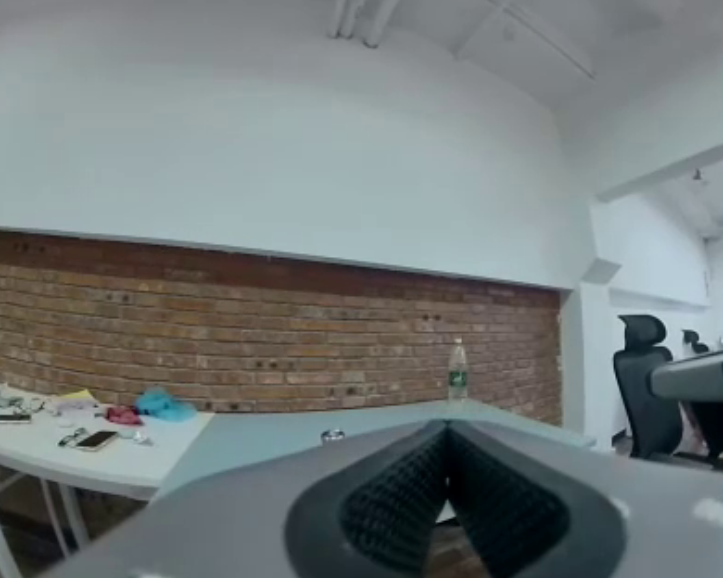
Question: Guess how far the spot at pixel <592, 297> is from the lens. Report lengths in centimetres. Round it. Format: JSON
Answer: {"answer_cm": 146}

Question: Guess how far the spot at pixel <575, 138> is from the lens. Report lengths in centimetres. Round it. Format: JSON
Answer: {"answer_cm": 158}

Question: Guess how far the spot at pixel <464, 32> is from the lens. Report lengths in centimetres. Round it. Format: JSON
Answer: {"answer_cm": 140}

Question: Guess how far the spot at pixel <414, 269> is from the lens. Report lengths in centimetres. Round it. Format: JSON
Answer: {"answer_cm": 125}

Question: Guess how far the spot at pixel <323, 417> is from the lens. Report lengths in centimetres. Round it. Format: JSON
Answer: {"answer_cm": 108}

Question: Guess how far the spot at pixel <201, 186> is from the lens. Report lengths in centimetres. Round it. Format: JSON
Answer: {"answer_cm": 106}

